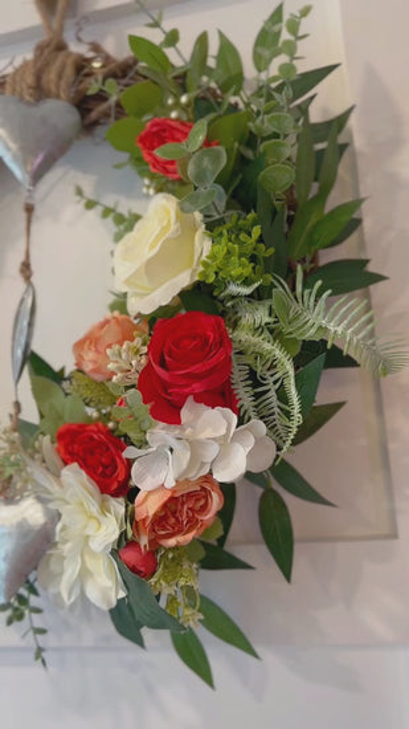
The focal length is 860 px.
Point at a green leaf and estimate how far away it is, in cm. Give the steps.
Position in the image: (277, 529)
Edge pixels: (268, 489), (289, 581)
Size in pixels = sqrt((289 - 268)**2 + (581 - 489)**2) = 94 px
True size ~ 7.1 cm
Distance = focal length * true size / size in pixels = 860 * 7.1 / 94 = 65.0 cm
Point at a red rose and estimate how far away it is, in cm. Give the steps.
Position in the image: (187, 366)
Edge pixels: (162, 422), (211, 316)
Size in pixels = sqrt((211 - 162)**2 + (422 - 316)**2) = 117 px
True size ~ 7.2 cm
Distance = focal length * true size / size in pixels = 860 * 7.2 / 117 = 52.9 cm
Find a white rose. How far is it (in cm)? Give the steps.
Position in the image: (159, 255)
Edge pixels: (130, 313), (183, 212)
Size in pixels = sqrt((183 - 130)**2 + (313 - 212)**2) = 114 px
True size ~ 7.8 cm
Distance = focal length * true size / size in pixels = 860 * 7.8 / 114 = 58.8 cm
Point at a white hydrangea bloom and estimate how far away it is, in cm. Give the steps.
Position in the image: (201, 448)
Edge pixels: (127, 457), (269, 438)
Size in pixels = sqrt((269 - 127)**2 + (457 - 438)**2) = 143 px
True size ~ 8.8 cm
Distance = focal length * true size / size in pixels = 860 * 8.8 / 143 = 52.9 cm
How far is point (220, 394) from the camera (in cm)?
54.8
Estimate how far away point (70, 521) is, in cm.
58.7
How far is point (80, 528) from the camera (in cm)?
58.2
